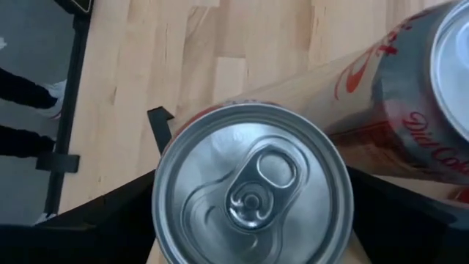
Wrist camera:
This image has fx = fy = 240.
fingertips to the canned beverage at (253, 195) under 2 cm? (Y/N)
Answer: N
